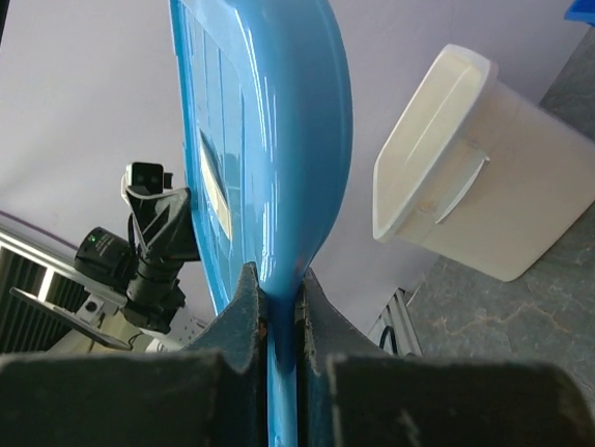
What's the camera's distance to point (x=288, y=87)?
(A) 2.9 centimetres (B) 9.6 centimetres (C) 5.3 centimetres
B
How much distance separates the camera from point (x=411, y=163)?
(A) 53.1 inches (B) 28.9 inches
B
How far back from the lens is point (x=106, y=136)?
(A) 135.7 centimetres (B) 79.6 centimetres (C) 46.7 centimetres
B
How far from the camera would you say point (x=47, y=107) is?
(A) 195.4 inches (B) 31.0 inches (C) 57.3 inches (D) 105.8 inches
B
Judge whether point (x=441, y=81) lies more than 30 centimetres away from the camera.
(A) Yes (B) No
A
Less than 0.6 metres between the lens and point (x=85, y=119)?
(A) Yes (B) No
B
